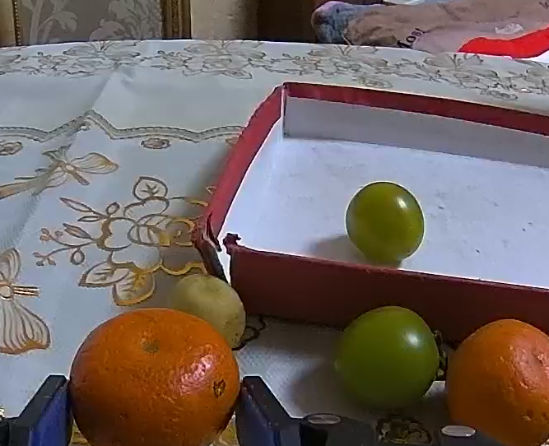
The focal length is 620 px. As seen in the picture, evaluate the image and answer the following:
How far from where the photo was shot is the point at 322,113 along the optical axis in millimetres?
382

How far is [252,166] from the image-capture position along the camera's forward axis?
1.013 feet

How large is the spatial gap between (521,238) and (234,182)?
0.151m

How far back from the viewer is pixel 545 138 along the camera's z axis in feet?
1.217

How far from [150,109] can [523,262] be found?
0.275 meters

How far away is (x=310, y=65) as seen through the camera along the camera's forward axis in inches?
21.85

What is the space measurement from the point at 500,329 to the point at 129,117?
0.305 metres

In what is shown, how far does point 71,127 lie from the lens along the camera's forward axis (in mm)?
393

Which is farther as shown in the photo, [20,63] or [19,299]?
[20,63]

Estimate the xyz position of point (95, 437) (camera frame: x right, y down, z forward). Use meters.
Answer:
(-0.040, 0.050, 0.132)

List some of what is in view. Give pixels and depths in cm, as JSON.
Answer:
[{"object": "shallow red box", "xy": [473, 299], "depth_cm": 20.8}, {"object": "green fruit", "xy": [384, 221], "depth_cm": 25.9}]

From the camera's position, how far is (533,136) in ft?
1.219

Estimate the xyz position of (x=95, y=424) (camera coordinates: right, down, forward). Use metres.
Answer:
(-0.040, 0.046, 0.131)

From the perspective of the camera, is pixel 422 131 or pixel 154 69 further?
pixel 154 69

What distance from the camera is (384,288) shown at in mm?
211

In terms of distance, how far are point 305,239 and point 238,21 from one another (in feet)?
3.358

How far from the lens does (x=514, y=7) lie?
1.491m

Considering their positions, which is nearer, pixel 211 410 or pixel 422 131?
pixel 211 410
